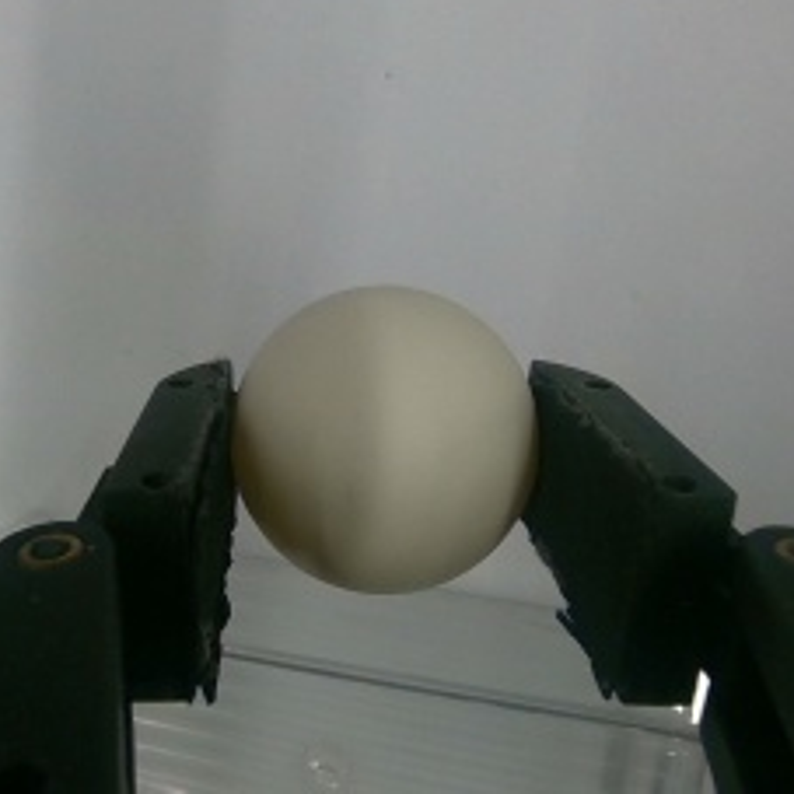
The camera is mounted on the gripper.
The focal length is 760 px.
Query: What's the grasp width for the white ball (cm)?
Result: around 3.4 centimetres
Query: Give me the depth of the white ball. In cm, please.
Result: around 8.0 centimetres
